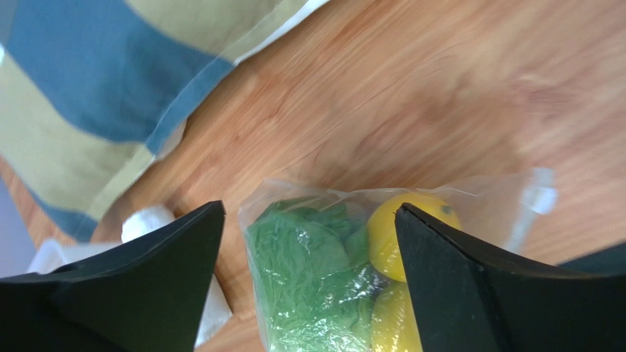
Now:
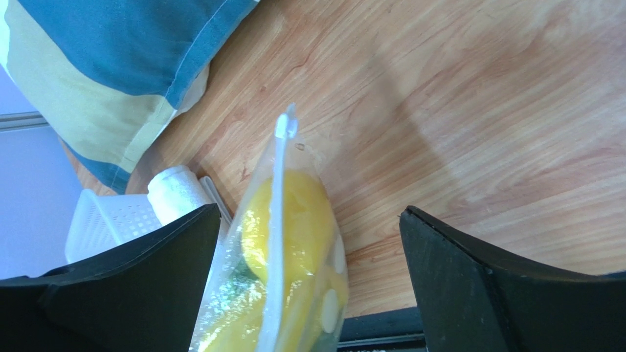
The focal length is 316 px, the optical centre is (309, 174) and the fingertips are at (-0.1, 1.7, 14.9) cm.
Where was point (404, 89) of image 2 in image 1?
[359, 134]
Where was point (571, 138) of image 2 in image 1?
[486, 168]
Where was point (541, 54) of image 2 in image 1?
[457, 107]
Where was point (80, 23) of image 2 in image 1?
[77, 79]
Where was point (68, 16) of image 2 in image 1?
[66, 74]
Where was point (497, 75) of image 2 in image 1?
[429, 122]
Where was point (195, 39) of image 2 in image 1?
[179, 94]
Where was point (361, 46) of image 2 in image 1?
[323, 100]
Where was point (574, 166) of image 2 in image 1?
[492, 189]
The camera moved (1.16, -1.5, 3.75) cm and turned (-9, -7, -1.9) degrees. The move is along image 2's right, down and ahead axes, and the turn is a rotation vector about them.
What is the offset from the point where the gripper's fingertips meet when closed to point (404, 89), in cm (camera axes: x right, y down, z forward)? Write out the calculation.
In image 1: (359, 134)
Lens distortion: small
Corrected for the turn = (359, 134) rotated by (9, 7, 1.9) degrees = (404, 83)
Disparity in y = 83 − 89 = -6 px, too small to triangulate
Depth ≈ 24.4 cm
Right of the camera ≈ 7.4 cm
Down from the camera ≈ -6.7 cm
Offset = (right, down, depth) − fingertips = (7.4, -6.7, 24.4) − (-0.1, 1.7, 14.9) = (7.5, -8.4, 9.5) cm
Between the fingers? no
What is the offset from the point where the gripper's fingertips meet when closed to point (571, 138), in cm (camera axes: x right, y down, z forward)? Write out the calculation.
In image 1: (486, 168)
Lens distortion: small, but there's too little parallax to triangulate reliably
Depth ≈ 19.1 cm
Right of the camera ≈ 16.1 cm
Down from the camera ≈ -2.2 cm
Offset = (right, down, depth) − fingertips = (16.1, -2.2, 19.1) − (-0.1, 1.7, 14.9) = (16.2, -3.9, 4.2) cm
Between the fingers? no
